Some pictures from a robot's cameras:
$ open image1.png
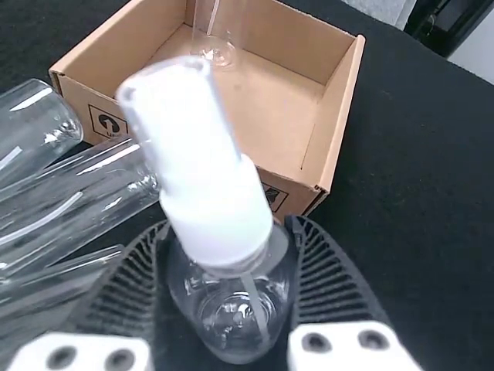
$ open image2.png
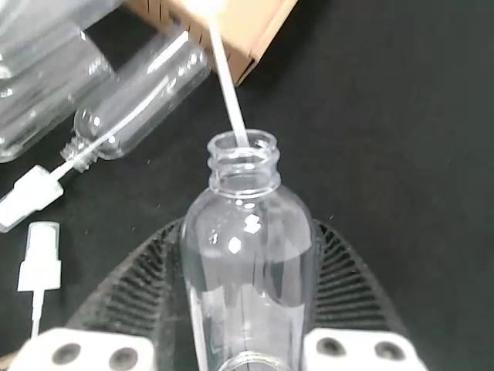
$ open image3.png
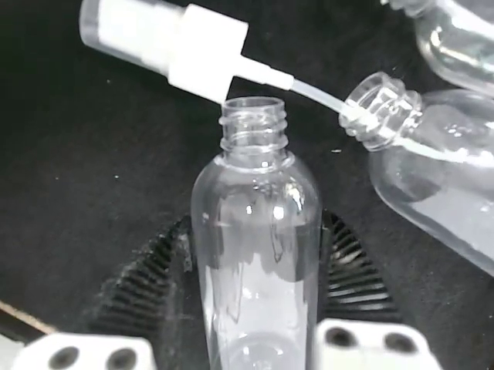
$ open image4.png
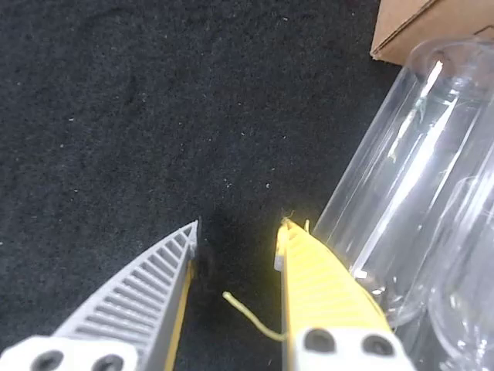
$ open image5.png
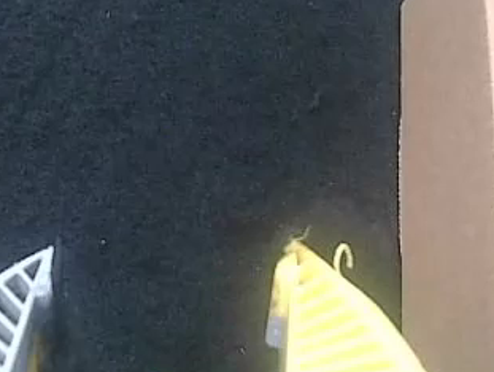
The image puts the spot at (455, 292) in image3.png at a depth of 16.5 cm.
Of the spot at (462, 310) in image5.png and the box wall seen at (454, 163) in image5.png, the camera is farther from the box wall seen at (454, 163) in image5.png.
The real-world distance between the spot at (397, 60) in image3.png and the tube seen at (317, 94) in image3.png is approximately 3.0 cm.
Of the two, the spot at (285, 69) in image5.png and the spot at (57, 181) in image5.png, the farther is the spot at (285, 69) in image5.png.
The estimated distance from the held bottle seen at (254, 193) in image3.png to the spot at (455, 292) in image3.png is 12.3 cm.
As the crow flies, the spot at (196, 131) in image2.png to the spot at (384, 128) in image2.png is 16.4 cm.
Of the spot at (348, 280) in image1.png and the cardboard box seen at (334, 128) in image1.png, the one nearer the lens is the spot at (348, 280) in image1.png.
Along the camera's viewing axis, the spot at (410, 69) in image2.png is 31.9 cm out.
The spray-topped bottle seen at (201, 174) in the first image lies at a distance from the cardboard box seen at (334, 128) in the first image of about 15.9 cm.
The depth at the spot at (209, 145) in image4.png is 15.3 cm.
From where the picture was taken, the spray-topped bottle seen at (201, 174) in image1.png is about 8.7 cm away.
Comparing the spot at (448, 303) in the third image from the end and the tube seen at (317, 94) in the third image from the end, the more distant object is the spot at (448, 303) in the third image from the end.
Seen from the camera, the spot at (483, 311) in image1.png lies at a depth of 22.5 cm.
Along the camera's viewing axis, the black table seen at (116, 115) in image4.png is 14.9 cm out.
